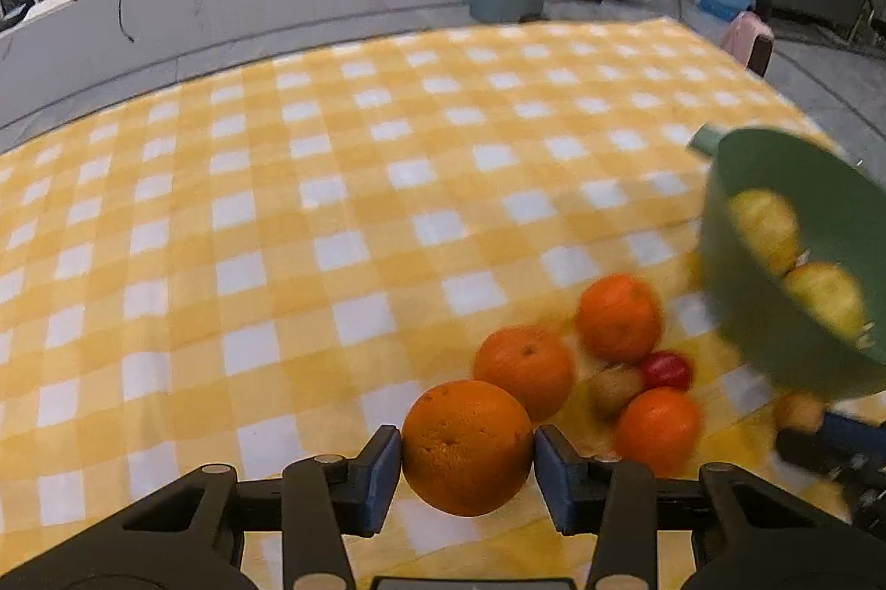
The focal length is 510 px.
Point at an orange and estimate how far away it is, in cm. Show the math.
Pixel: (468, 432)
Endpoints: (467, 380), (467, 515)
Size in the image = 515 - 380 = 135 px
True size ≈ 4.1 cm
Depth = focal length × true size / size in the image = 510 × 4.1 / 135 = 15.5 cm
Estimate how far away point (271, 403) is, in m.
0.235
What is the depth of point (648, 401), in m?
0.215
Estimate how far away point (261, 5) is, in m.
1.282
